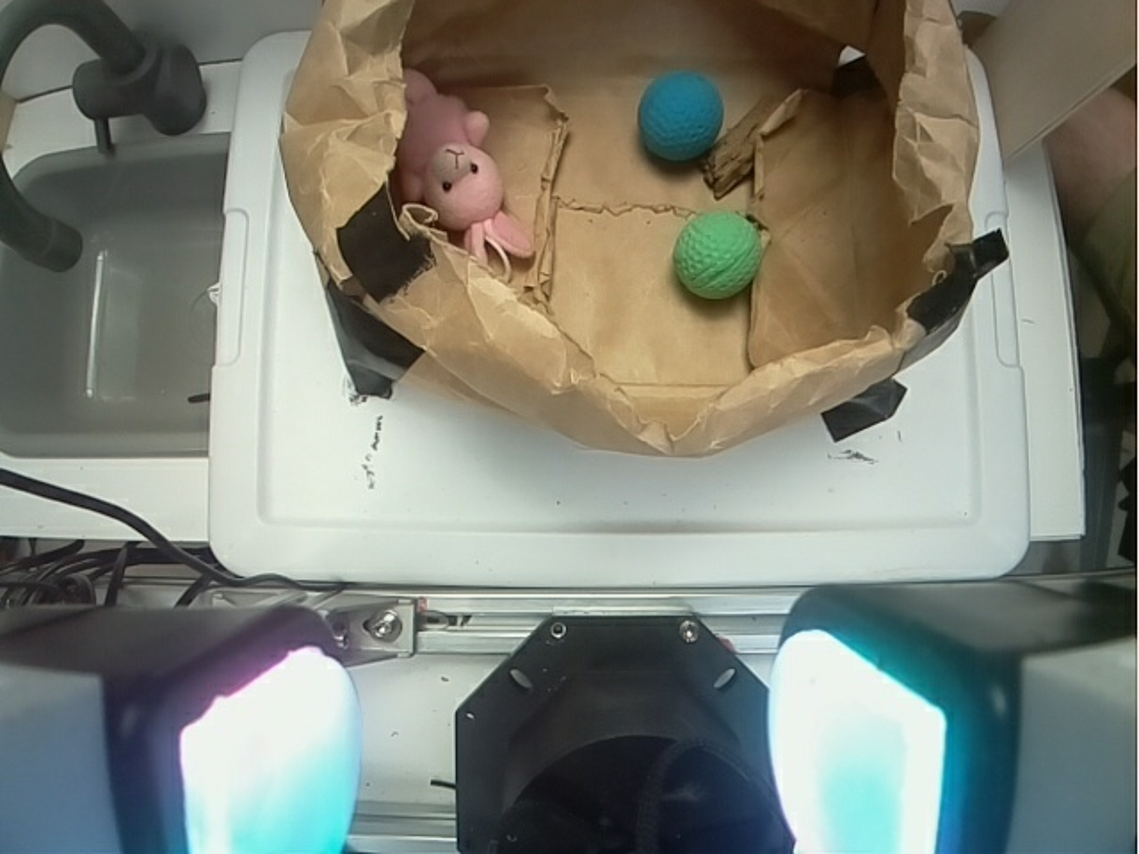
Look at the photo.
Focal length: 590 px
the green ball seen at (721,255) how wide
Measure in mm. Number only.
41
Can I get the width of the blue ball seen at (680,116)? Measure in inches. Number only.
1.6
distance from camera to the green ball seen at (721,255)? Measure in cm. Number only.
26.2
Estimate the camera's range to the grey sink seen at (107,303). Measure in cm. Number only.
32.3
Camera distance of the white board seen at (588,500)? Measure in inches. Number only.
11.3
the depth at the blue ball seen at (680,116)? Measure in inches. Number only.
10.5
